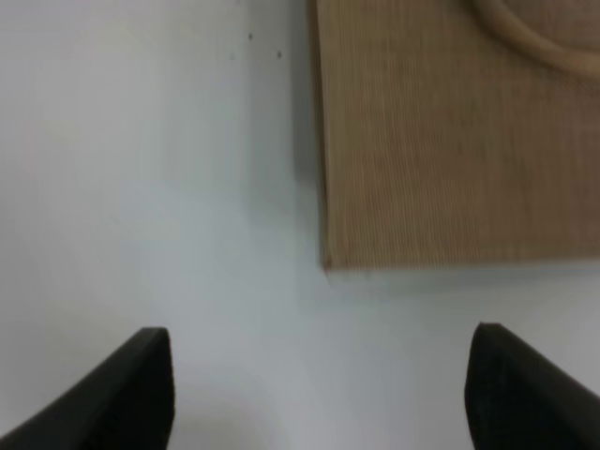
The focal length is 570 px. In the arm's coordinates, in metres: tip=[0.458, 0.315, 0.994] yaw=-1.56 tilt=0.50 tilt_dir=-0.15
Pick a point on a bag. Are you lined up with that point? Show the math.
Bag: at (450, 141)
Spot straight below the gripper: (276, 306)
Error right in the picture: about 0.110 m
Error up in the picture: about 0.107 m
Picture right, in the arm's axes = (cos(yaw), sin(yaw)) = (cos(-1.56), sin(-1.56)) = (0.011, -1.000)
Picture up, in the arm's axes = (-sin(yaw), cos(yaw)) = (1.000, 0.011)
Move = error right * picture right + error up * picture up = 0.110 * (0.011, -1.000) + 0.107 * (1.000, 0.011) = (0.108, -0.109) m
Target = tip + move = (0.458, 0.315) + (0.108, -0.109) = (0.566, 0.206) m
Distance to move = sqrt(0.108^2 + (-0.109)^2) = 0.153 m
Lined up (within 0.02 m)? 0.153 >= 0.02, so no
